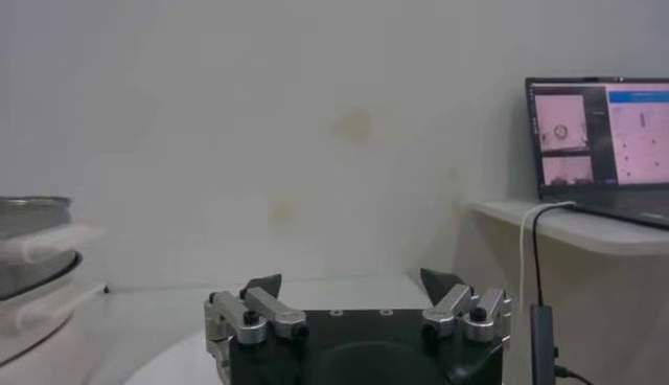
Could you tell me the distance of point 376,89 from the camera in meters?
0.710

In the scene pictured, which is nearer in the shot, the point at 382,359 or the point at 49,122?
the point at 382,359

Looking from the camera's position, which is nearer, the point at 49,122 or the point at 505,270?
the point at 49,122

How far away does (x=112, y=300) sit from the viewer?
648mm

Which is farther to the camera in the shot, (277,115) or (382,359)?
(277,115)

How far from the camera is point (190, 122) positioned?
677mm

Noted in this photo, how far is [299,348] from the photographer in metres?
0.139

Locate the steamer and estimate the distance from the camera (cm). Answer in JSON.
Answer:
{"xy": [31, 226], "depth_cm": 33.2}

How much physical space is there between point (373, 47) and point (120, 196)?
58.8cm

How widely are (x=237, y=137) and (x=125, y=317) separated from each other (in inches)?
14.87

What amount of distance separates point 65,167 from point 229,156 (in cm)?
31.2

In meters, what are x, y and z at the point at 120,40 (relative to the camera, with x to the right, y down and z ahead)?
(-0.410, -0.300, 0.645)

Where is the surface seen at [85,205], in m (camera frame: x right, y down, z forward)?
(-0.496, 0.013, 0.672)

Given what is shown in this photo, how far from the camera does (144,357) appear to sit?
465 millimetres

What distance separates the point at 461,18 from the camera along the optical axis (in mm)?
716

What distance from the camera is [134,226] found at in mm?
686

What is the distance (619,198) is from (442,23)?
48.2cm

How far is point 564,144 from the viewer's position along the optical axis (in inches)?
27.59
